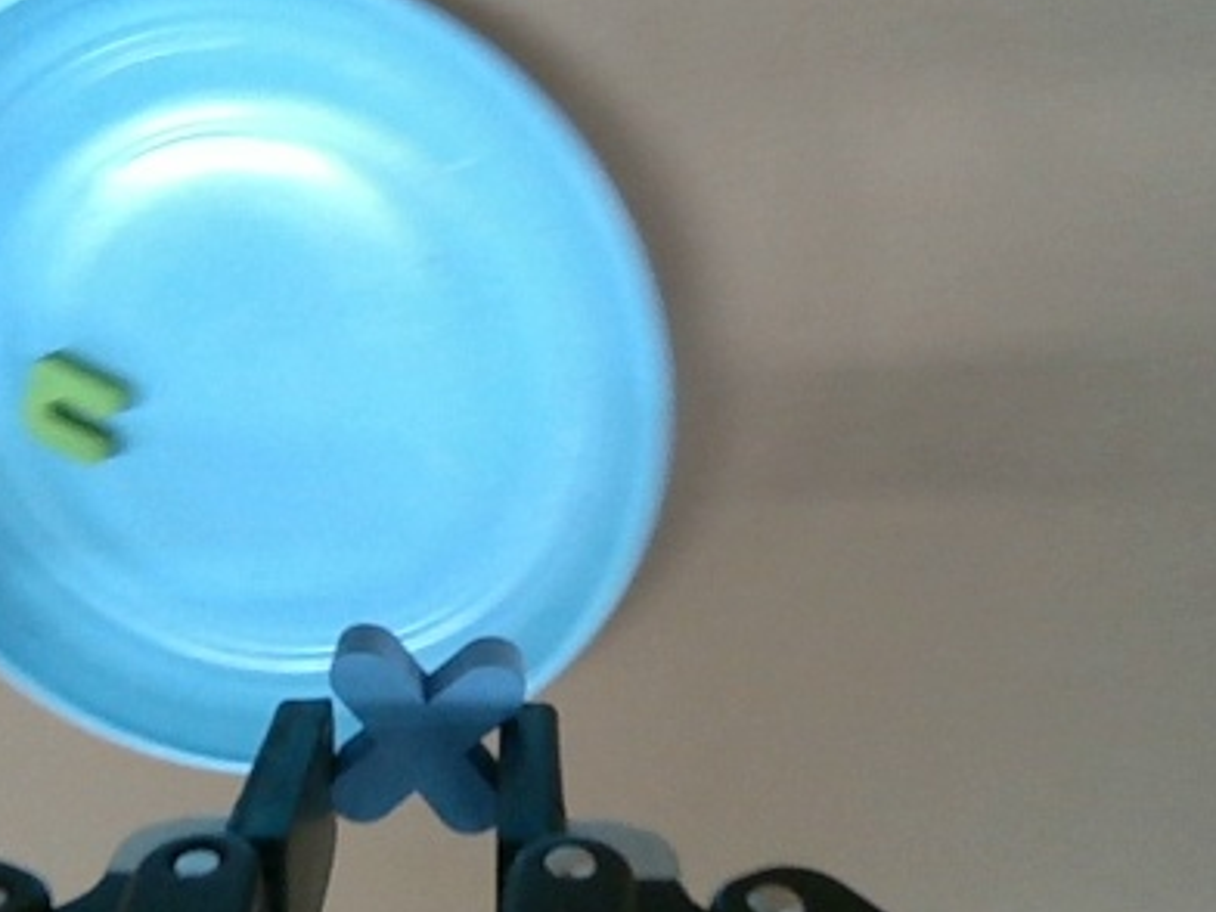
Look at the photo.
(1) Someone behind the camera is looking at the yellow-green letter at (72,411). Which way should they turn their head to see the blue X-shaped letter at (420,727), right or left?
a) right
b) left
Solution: a
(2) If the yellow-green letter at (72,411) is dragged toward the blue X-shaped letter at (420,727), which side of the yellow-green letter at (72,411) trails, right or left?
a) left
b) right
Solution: a
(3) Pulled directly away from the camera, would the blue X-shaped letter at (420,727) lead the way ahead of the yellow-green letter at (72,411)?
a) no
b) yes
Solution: a
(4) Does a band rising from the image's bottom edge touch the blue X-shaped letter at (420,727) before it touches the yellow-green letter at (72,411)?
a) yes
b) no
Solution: a
